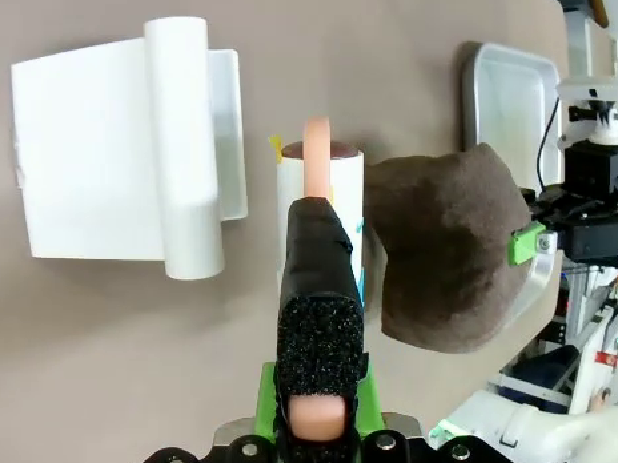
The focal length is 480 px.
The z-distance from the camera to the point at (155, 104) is 181 millimeters.
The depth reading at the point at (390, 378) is 482 millimeters.
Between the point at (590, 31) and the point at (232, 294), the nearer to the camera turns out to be the point at (232, 294).
